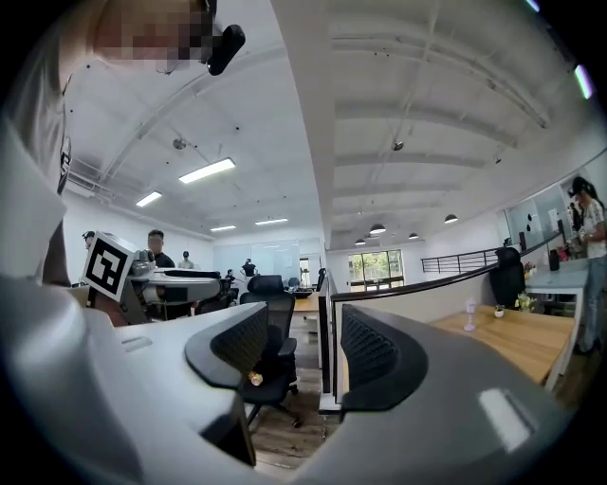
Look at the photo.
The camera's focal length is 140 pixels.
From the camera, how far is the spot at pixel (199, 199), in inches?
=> In camera coordinates, the spot at pixel (199, 199) has a depth of 179.4 inches.
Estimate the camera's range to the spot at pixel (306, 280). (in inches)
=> Looking through the camera, the spot at pixel (306, 280) is about 240.7 inches away.
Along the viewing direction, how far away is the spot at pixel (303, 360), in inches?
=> The depth of the spot at pixel (303, 360) is 62.4 inches.
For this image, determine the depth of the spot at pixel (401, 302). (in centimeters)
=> The z-distance from the camera to the spot at pixel (401, 302) is 79.2 centimeters.
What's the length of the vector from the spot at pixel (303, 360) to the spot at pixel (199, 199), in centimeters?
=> The spot at pixel (303, 360) and the spot at pixel (199, 199) sit about 571.4 centimeters from each other.
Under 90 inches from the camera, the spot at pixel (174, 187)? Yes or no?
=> No
